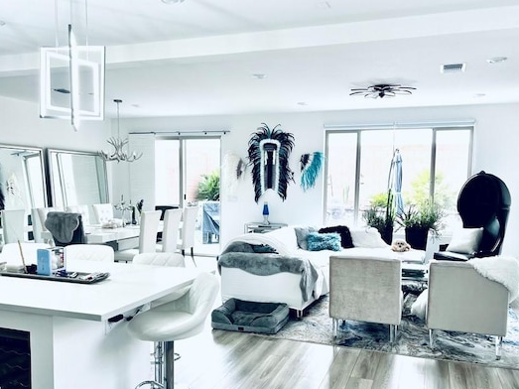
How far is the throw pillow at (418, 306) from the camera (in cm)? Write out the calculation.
Edge pixels: (426, 288), (422, 319)
True size ≈ 28.6 cm
Size in the image = √((426 - 422)² + (319 - 288)²) = 31 px
Focal length ≈ 480 px
Distance = focal length · true size / size in the image = 480 · 28.6 / 31 = 442.8 cm
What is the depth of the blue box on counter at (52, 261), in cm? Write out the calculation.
Edge pixels: (36, 261), (65, 261)
True size ≈ 16.7 cm
Size in the image = 65 - 36 = 29 px
Distance = focal length · true size / size in the image = 480 · 16.7 / 29 = 276.4 cm
